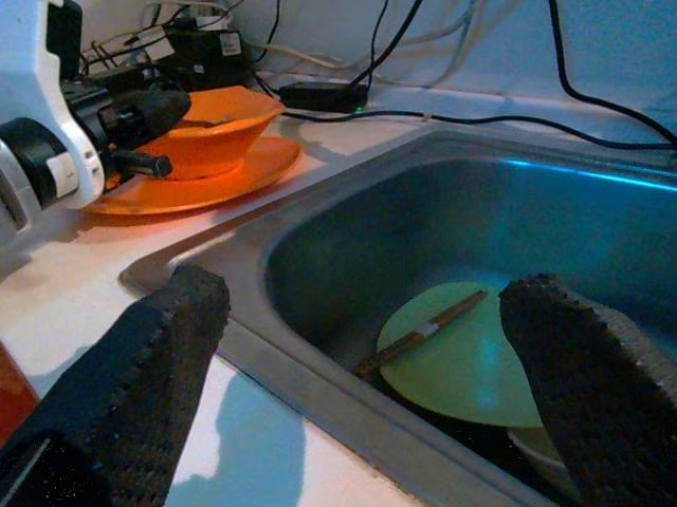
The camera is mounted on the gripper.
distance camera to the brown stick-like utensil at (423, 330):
43 cm.
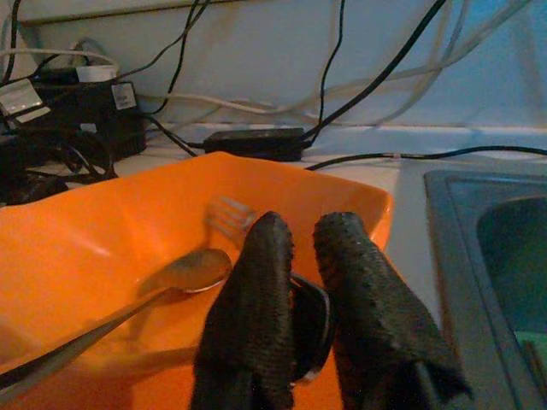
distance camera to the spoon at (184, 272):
24 cm.
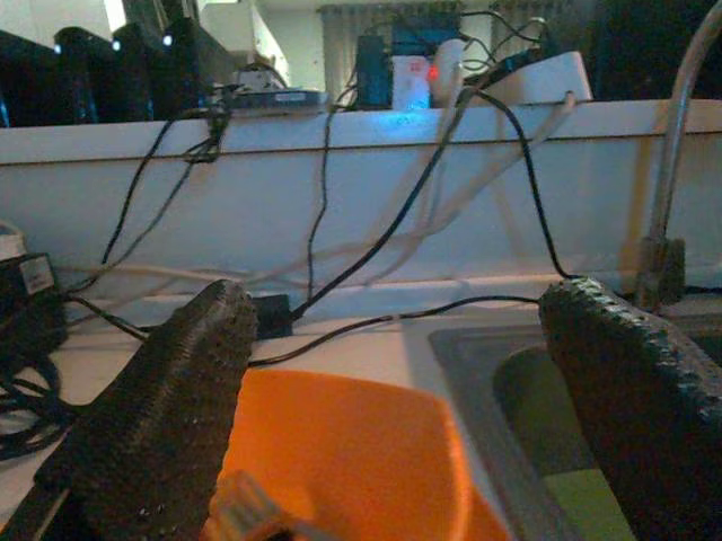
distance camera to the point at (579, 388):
9 cm.
